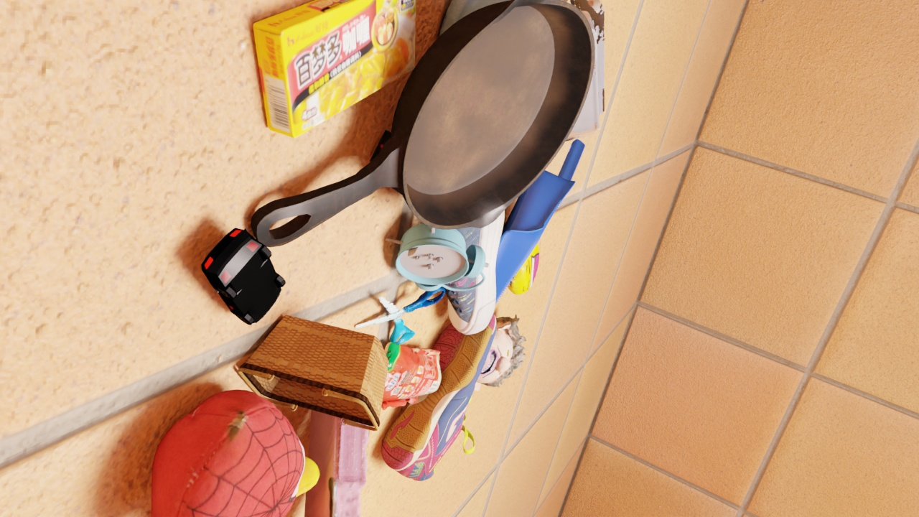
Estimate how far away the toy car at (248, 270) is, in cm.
46.6
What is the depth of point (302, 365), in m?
0.517
